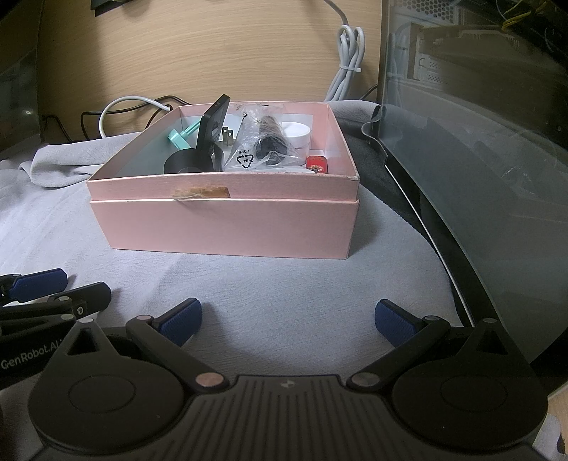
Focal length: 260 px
Input: What depth would a depth sensor at the camera report for the surface at (104, 103)?
(A) 10 inches
(B) 30 inches
(C) 15 inches
(D) 21 inches
Output: C
Input: Tell me how far into the scene the surface at (395, 330) sits, measured from the camera.
(A) 7 inches
(B) 2 inches
(C) 4 inches
(D) 3 inches
Output: C
Input: Distance from camera: which is greater, the surface at (152, 54) or the surface at (457, 133)?
(A) the surface at (152, 54)
(B) the surface at (457, 133)
Output: A
Input: I wonder if the surface at (107, 76) is further away from the camera than the surface at (418, 245).
(A) No
(B) Yes
Output: B
Input: Need depth of the surface at (430, 273) from the camera.
(A) 11 inches
(B) 7 inches
Output: B
Input: Quick check: how far is the surface at (457, 133) from the surface at (104, 103)?
(A) 54 inches
(B) 22 inches
(C) 34 inches
Output: B
